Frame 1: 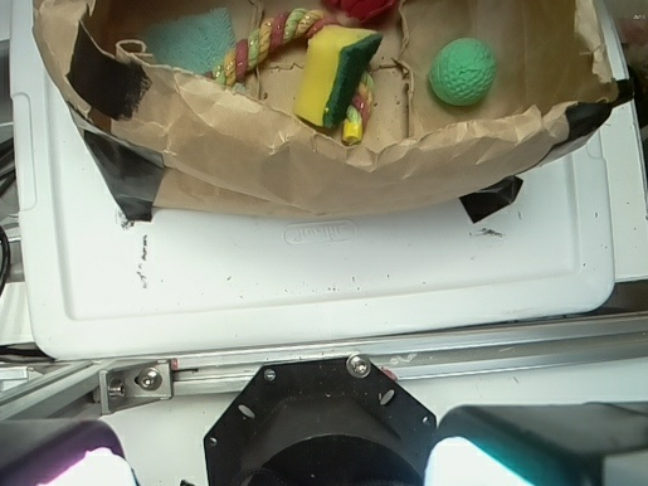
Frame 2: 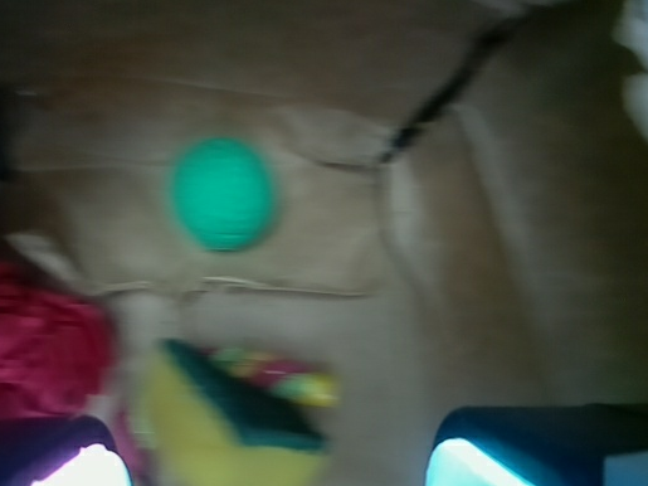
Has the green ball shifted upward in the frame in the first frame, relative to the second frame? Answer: Yes
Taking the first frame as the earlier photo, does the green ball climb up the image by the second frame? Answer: No
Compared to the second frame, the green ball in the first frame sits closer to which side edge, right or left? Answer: Right
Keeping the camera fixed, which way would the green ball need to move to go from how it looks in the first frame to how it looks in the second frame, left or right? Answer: Left
